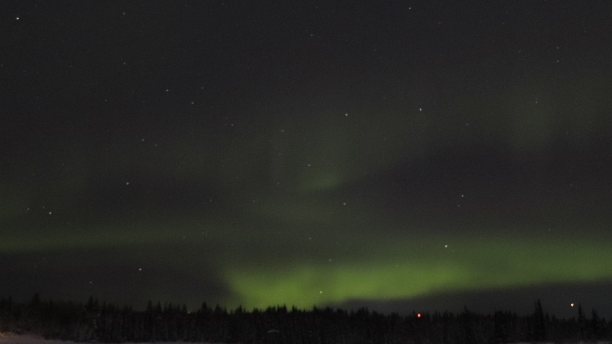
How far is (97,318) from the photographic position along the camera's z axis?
76.6 metres

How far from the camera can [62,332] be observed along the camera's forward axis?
69307 mm

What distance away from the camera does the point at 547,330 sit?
77507mm

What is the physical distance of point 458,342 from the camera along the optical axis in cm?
4146

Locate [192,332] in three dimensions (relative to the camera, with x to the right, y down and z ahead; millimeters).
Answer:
(-14028, 19851, 77375)

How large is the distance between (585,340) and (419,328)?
1269 inches

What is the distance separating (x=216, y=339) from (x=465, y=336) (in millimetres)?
39848

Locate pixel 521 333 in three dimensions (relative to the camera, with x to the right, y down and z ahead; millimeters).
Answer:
(24773, 18748, 75122)

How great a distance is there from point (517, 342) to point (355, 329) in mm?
25650

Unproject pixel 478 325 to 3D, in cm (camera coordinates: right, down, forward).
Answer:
(1650, 1483, 6213)

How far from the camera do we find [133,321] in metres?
78.4

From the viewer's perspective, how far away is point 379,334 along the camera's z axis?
72.3m

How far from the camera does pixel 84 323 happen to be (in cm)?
7467

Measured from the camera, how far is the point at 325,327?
7336 centimetres

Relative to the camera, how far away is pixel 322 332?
233ft
